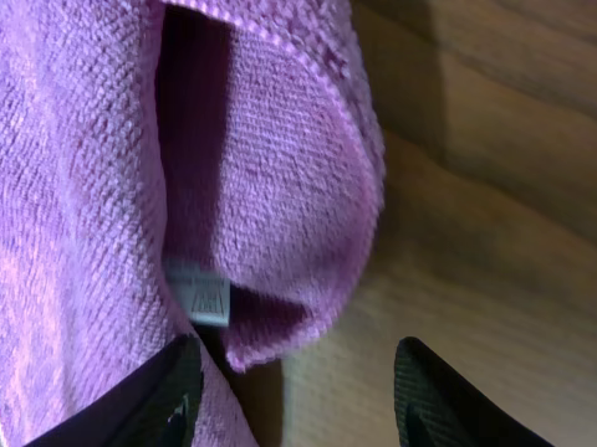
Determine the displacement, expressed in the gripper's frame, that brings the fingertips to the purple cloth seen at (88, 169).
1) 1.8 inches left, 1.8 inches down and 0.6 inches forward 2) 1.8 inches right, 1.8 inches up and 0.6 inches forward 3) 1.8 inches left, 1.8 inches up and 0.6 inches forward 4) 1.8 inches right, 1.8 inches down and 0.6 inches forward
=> 3)
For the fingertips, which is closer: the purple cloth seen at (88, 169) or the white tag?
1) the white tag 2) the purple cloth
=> 1)
